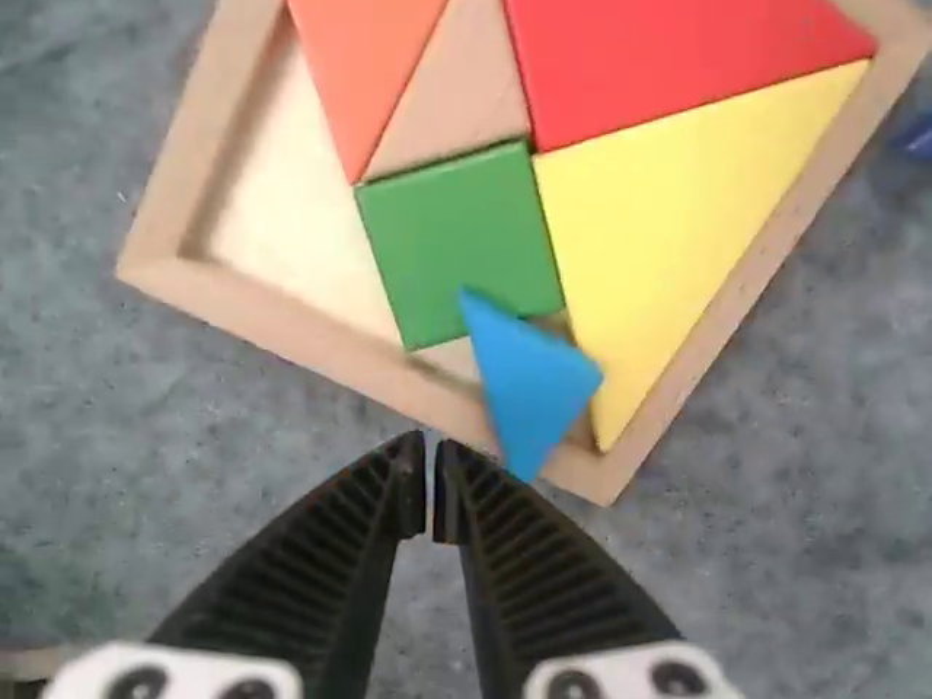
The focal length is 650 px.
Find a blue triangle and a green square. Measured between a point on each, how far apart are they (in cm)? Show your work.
Blue triangle: at (527, 382), depth ~ 13.7 cm
Green square: at (459, 241), depth ~ 13.1 cm
Difference in the image plane ~ 3.2 cm
Depth difference = 13.7 - 13.1 = 0.6 cm
Total distance = sqrt(difference in the image plane**2 + depth difference**2) = sqrt(3.2**2 + 0.6**2) = 3.3 cm
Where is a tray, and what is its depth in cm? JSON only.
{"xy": [162, 262], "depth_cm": 13.1}
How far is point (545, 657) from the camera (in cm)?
7.8
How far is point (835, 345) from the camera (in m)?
0.155
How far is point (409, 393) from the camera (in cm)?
14.3
